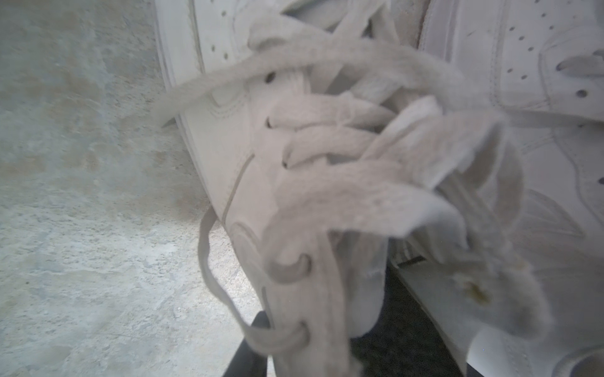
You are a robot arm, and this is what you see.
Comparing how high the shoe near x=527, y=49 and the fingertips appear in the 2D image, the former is higher.
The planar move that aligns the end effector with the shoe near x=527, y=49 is 11.5 cm to the right and 10.2 cm up.
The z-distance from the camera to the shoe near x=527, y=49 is 10.4 cm.
